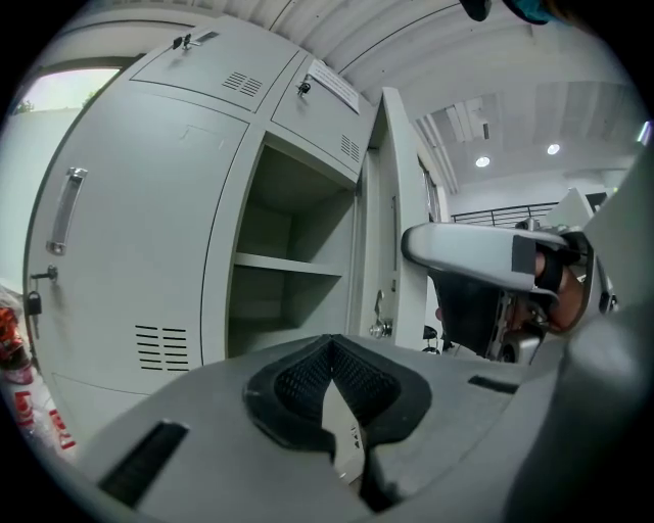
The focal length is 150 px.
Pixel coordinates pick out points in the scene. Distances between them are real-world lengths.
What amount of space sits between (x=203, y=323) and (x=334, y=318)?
304mm

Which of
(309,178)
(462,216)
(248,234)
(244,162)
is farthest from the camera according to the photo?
(462,216)

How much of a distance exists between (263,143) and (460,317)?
1.138 feet

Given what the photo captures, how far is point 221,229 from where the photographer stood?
0.569ft

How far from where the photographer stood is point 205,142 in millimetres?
150

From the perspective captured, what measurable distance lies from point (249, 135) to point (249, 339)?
0.506 m

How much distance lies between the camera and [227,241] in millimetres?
179

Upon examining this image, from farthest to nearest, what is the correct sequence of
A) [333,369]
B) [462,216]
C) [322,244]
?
[462,216]
[322,244]
[333,369]

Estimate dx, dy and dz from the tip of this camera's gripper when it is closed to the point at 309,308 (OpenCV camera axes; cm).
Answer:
(-7.0, 10.5, 37.3)

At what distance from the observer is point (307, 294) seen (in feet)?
1.640

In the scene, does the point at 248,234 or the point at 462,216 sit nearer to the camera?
the point at 248,234

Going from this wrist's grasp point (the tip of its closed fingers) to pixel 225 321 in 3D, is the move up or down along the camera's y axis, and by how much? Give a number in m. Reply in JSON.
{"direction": "down", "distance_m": 0.026}

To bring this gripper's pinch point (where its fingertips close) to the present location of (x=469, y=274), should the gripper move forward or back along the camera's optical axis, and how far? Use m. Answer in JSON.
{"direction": "back", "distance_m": 0.044}

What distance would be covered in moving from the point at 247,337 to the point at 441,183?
6.753 metres

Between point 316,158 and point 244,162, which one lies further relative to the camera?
point 316,158

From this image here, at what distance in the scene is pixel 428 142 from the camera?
3366 millimetres

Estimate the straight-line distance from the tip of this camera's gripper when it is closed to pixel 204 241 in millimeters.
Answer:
184

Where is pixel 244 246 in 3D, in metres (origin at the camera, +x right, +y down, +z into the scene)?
(-0.318, -0.052, 0.545)

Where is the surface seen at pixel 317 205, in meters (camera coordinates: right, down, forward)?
(-0.039, -0.194, 0.530)

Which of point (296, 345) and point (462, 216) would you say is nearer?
point (296, 345)

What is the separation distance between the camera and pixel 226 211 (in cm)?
17.8

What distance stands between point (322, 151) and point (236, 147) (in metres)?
0.177

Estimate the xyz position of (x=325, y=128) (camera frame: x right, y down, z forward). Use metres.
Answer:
(-0.007, -0.312, 0.298)

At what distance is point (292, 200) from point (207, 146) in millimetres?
367

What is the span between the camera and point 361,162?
38.0 cm

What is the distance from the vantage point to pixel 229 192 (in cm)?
17.9

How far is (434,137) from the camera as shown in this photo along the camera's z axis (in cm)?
313.4
